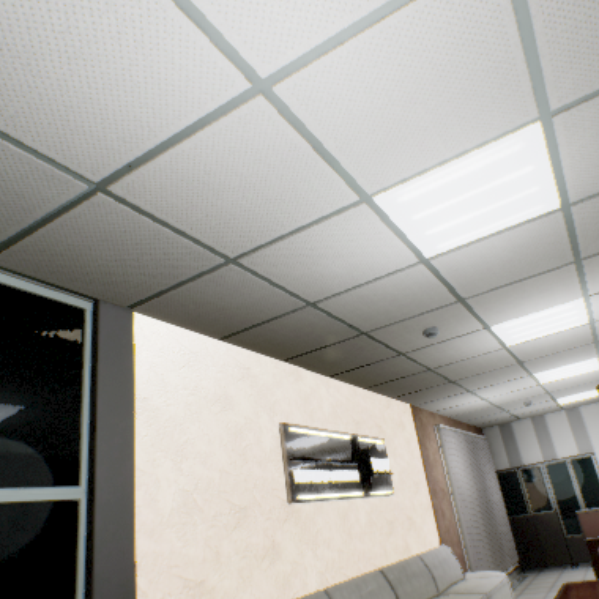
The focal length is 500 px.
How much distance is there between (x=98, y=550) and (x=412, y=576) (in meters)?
4.17

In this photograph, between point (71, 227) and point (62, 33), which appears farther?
point (71, 227)

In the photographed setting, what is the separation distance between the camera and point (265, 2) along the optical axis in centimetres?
180

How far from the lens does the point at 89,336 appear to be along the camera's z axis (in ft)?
11.5

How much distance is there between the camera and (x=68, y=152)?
2.33m

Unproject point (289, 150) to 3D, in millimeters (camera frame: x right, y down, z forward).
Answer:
(-40, -714, 2474)

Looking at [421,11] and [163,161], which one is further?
[163,161]

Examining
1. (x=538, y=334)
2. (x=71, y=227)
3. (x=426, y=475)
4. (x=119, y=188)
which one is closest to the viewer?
(x=119, y=188)

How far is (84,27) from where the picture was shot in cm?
182

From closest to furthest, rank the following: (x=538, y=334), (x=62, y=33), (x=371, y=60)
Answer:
(x=62, y=33), (x=371, y=60), (x=538, y=334)

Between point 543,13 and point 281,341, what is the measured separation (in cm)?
344

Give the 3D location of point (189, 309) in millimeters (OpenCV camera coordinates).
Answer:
(-825, 88, 3936)

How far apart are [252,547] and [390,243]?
2672 millimetres

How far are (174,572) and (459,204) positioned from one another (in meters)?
3.03

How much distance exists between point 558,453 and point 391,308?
30.9 ft

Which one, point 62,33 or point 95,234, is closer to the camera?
point 62,33

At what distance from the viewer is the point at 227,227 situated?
118 inches

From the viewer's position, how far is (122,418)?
3.41 m

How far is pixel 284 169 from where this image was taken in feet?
8.51

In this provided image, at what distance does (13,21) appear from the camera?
178 cm

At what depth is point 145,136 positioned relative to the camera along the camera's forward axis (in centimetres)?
229

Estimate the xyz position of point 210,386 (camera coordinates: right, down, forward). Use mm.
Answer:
(-737, 749, 4301)

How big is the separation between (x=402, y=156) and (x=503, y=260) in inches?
66.9
